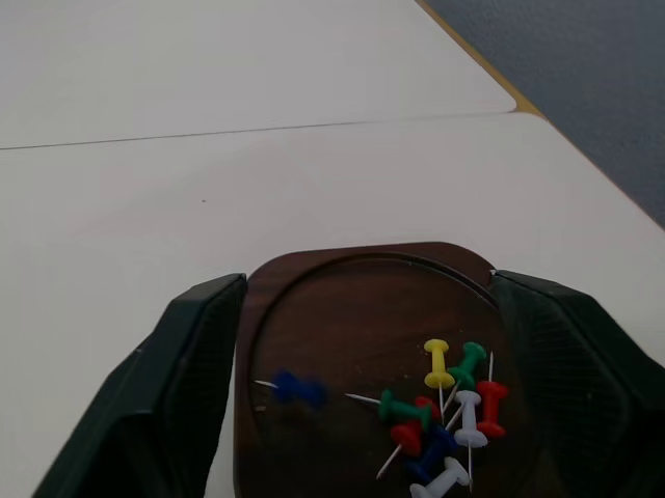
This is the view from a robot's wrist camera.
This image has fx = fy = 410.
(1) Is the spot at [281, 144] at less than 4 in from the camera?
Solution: no
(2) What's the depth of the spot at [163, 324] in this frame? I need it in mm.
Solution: 69 mm
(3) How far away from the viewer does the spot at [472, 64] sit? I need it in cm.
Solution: 33.2 cm
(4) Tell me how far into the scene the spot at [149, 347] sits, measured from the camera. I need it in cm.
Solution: 6.5 cm
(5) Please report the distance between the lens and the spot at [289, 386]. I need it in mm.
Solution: 146 mm
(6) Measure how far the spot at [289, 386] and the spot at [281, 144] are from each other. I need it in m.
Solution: 0.146 m
